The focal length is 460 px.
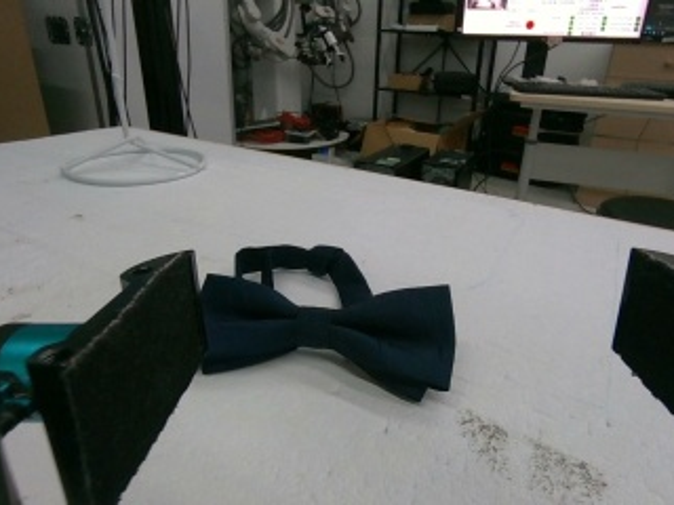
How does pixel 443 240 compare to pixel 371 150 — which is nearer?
pixel 443 240

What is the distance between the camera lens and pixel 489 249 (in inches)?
12.51

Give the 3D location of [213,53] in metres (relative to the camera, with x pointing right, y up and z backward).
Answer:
(-0.549, 0.890, -2.065)

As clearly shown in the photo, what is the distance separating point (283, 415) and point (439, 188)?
0.318 meters

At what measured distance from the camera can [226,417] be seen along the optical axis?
0.175 meters

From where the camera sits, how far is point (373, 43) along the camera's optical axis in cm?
331.6

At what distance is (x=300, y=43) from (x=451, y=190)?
3016 mm

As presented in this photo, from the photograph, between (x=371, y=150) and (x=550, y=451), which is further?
(x=371, y=150)

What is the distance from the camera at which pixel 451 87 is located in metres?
2.870

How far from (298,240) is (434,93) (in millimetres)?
2934

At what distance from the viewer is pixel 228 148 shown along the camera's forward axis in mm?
576

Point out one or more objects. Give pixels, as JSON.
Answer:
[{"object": "bow tie", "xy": [335, 333]}]

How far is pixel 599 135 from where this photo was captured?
2.155 metres

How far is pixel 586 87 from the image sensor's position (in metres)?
1.400

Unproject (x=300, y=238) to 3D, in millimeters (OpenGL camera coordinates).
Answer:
(-26, 10, -326)

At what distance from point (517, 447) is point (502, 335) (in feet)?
0.232

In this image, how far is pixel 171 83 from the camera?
4.487 feet

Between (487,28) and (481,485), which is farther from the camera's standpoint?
(487,28)
